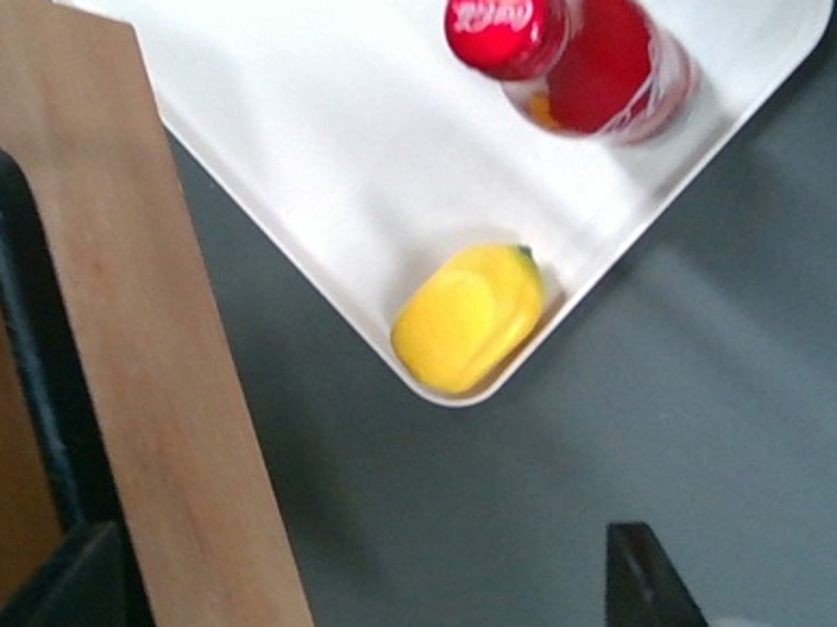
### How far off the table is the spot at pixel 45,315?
26.4 cm

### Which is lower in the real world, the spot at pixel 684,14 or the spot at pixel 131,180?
the spot at pixel 684,14

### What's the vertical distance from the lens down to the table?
39.1 cm

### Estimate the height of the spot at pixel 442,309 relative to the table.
4.0 cm

